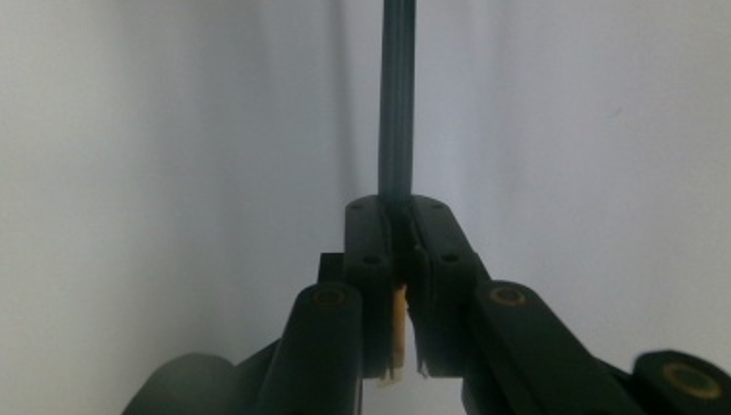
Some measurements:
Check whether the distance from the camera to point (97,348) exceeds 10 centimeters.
Yep.
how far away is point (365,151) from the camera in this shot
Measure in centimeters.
16.4 centimeters.
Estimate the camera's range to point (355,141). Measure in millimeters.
163 millimeters.
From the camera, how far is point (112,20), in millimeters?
159 millimeters.
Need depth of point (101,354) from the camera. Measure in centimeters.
17.3 centimeters.
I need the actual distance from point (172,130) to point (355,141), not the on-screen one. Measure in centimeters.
7.2 centimeters.
